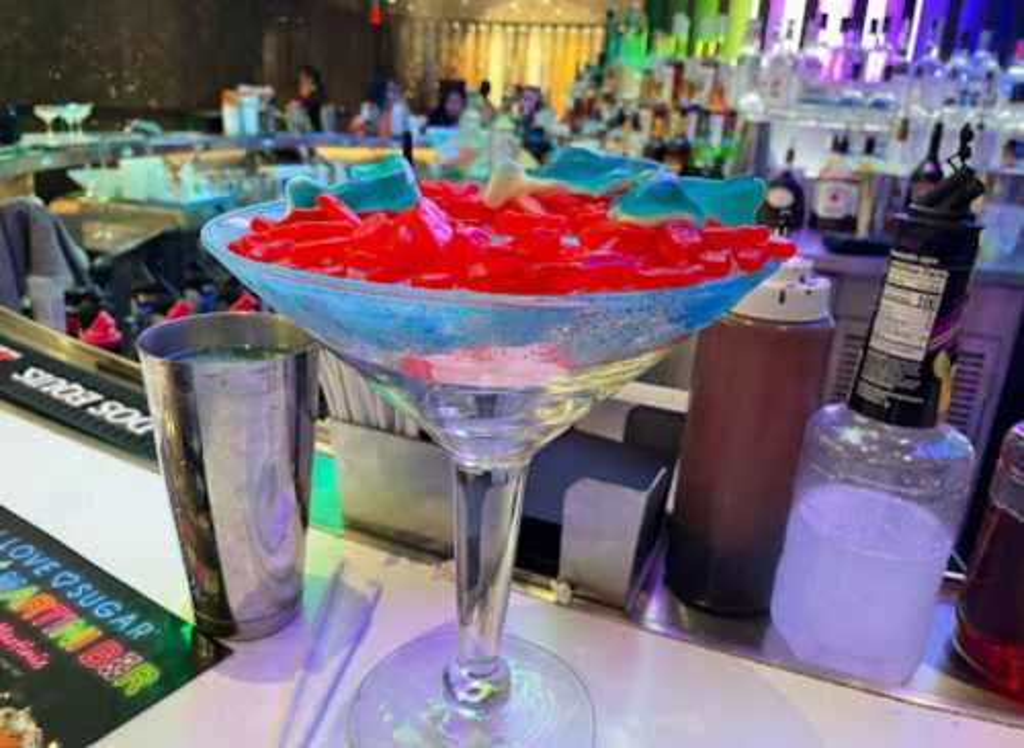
Query: What's the biggest dimension of the red jelly candy pile?
Result: That's around 24.9 cm.
Query: What's the giant margarita glass at pixel [490, 429]'s width?
Result: Roughly 25.0 cm.
Query: Estimate the true distance between the red jelly candy pile at pixel [506, 246] and the giant margarita glass at pixel [490, 429].
Result: Roughly 9.5 cm in a straight line.
